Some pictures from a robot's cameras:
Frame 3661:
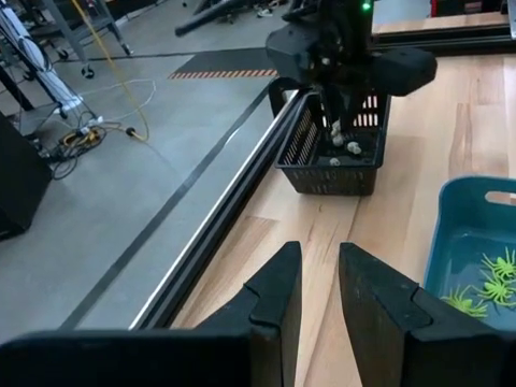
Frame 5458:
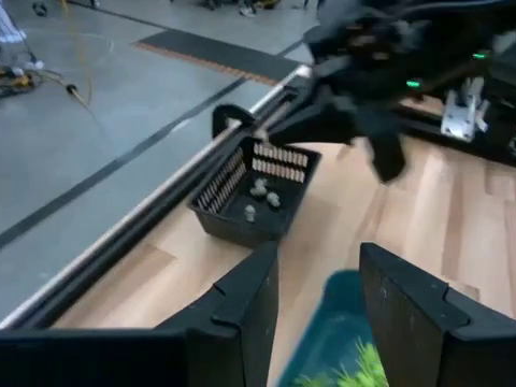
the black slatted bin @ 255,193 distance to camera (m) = 0.45
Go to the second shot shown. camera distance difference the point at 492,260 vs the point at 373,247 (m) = 0.28
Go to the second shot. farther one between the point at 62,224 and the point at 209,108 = point at 209,108
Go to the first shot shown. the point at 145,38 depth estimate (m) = 4.37
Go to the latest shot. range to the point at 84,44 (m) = 3.07
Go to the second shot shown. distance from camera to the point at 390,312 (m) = 0.08
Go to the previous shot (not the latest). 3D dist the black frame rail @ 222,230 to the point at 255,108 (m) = 2.08
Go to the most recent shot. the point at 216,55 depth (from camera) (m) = 2.99
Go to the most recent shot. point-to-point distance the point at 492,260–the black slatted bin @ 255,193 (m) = 0.30
